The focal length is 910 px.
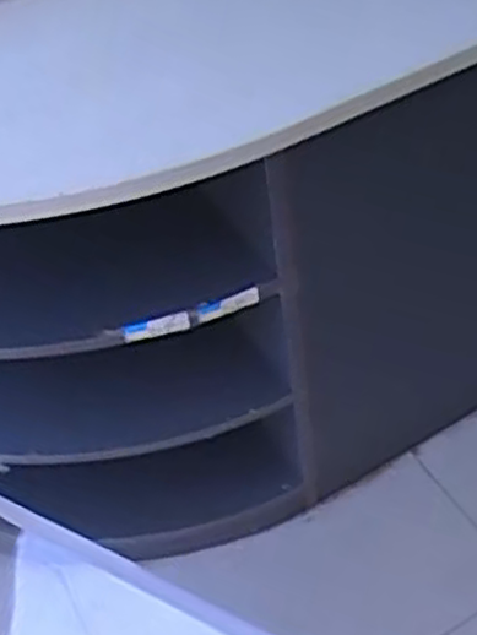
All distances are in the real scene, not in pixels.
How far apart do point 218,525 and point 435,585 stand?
359 mm

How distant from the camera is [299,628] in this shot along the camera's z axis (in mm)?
1418

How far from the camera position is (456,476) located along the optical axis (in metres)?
1.586

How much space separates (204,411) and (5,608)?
421mm

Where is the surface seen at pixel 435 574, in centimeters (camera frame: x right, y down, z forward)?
(31.6, 41.0, 147.6)

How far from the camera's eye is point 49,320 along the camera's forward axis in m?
1.309

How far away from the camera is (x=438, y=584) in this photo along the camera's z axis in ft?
4.804

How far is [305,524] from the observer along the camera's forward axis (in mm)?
1539

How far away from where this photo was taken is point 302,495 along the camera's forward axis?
1.537 m

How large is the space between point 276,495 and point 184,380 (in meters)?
0.317

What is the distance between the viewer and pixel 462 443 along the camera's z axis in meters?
1.636

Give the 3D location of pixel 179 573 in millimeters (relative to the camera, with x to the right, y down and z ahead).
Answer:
(-92, 402, 1466)

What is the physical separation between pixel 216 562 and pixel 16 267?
571 millimetres

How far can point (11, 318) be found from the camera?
1302 millimetres

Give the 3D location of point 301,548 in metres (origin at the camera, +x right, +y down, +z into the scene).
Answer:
(0.103, 0.375, 1.507)

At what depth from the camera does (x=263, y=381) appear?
1334mm

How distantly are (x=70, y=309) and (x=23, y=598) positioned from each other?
38.7cm
